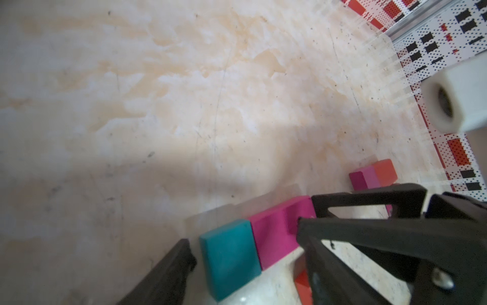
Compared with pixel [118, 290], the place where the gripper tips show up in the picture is higher.
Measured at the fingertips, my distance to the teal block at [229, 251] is 0.010 meters.
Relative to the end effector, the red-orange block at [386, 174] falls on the right.
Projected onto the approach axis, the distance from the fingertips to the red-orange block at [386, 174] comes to 0.123 meters.
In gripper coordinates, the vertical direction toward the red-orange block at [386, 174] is down.
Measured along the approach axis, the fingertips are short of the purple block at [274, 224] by 0.021 meters.
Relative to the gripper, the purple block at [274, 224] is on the right.
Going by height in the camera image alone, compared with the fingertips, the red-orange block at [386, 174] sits higher.
